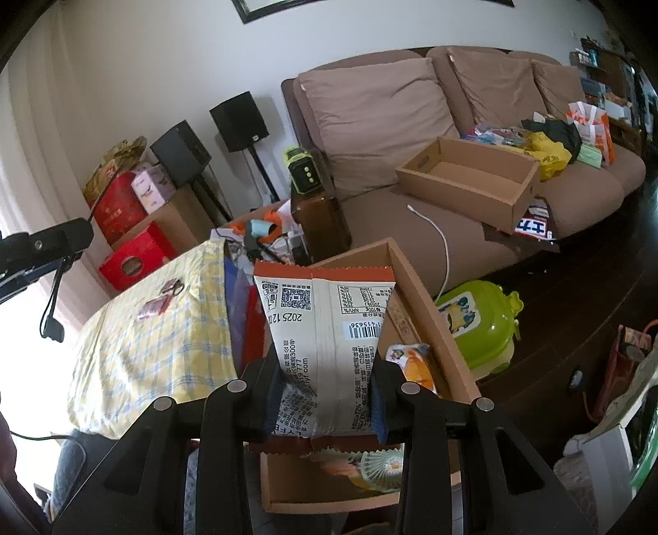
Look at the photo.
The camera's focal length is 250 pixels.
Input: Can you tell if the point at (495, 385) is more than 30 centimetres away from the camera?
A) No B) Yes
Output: B
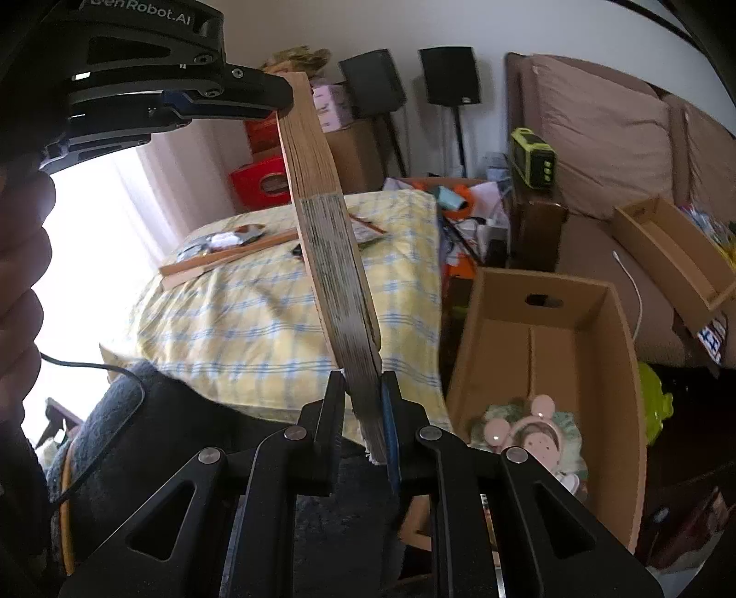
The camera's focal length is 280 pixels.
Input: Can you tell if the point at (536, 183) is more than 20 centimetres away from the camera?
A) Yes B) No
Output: A
